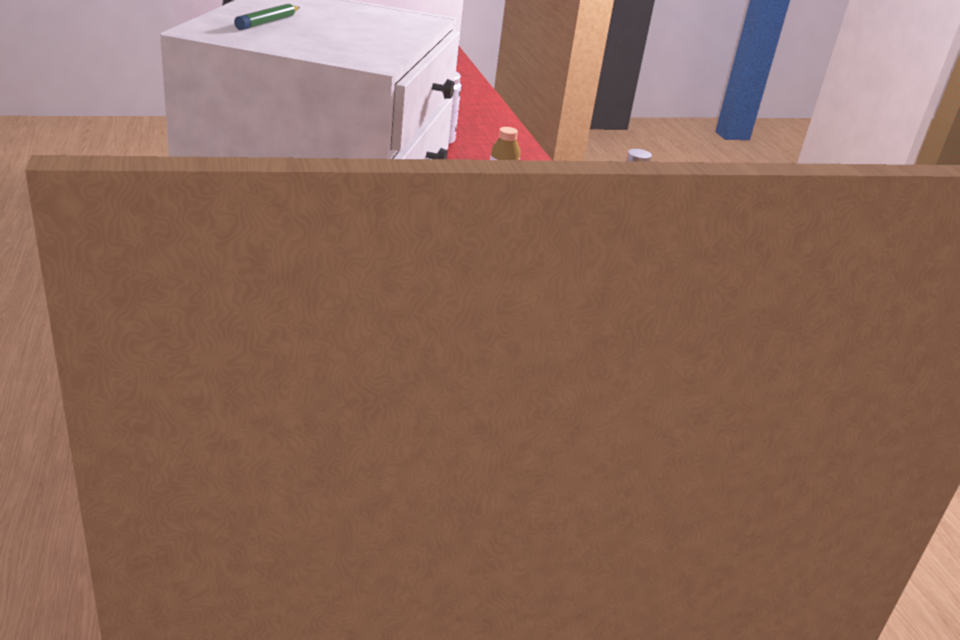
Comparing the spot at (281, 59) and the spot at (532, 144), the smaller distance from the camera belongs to the spot at (281, 59).
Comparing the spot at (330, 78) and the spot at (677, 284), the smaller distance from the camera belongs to the spot at (677, 284).
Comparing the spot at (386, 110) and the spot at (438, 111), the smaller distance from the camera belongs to the spot at (386, 110).
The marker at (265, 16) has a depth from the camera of 116 centimeters.
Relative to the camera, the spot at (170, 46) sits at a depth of 108 centimeters.
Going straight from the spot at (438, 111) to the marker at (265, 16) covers 27 centimeters.
